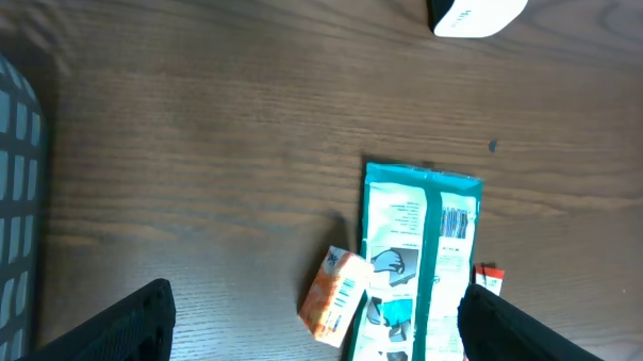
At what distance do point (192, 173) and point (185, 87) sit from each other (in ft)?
0.248

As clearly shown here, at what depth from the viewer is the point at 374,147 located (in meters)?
0.354

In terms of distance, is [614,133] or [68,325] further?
[614,133]

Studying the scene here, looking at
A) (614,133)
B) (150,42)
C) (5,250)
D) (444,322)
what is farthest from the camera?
(614,133)

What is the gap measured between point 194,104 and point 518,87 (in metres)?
0.372

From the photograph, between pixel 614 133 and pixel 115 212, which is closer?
pixel 115 212

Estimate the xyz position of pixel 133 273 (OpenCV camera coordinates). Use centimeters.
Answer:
(-15.5, 7.6, 28.3)

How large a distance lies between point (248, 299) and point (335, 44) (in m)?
0.260

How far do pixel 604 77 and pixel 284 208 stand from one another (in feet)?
1.538

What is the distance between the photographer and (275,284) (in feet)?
1.036

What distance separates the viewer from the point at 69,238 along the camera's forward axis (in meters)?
0.271

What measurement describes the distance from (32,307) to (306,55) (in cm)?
30.6

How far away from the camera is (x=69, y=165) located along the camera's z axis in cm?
27.4

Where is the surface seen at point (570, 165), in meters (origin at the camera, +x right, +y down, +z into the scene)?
(0.314, -0.019, 0.433)

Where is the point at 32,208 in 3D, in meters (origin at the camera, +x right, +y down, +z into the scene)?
(-0.194, 0.019, 0.230)

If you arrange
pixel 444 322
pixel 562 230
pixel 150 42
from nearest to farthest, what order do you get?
pixel 150 42, pixel 444 322, pixel 562 230

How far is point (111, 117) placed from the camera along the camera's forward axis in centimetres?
28.5

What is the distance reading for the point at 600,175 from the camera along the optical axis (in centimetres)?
44.8

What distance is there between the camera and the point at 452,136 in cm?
38.4

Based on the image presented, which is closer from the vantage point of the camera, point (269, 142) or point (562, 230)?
point (269, 142)

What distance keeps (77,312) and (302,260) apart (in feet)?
0.608

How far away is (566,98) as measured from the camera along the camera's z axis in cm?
43.9

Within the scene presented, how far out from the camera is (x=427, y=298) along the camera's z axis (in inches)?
13.45
